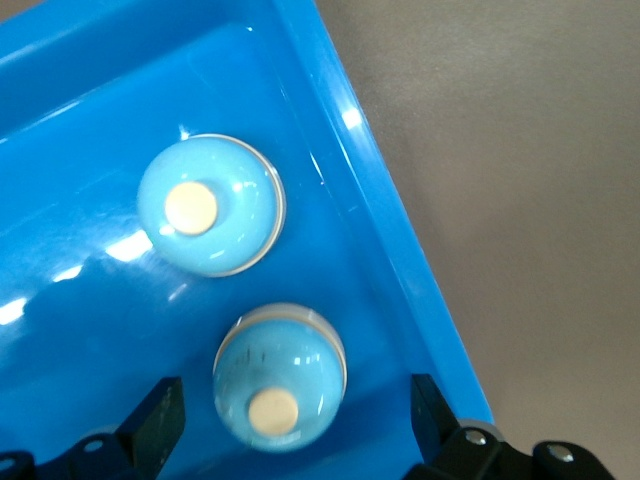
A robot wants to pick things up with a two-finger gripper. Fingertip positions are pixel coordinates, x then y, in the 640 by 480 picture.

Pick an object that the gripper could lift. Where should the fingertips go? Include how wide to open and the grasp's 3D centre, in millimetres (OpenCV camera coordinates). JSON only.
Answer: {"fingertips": [[207, 108], [232, 293]], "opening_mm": 83, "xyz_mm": [-46, -17, 173]}

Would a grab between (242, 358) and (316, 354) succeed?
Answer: No

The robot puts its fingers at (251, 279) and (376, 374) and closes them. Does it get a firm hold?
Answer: No

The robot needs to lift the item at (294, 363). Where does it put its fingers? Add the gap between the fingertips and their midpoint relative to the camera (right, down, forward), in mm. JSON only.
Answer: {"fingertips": [[194, 347], [365, 381]], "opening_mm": 81, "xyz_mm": [-19, 57, 179]}

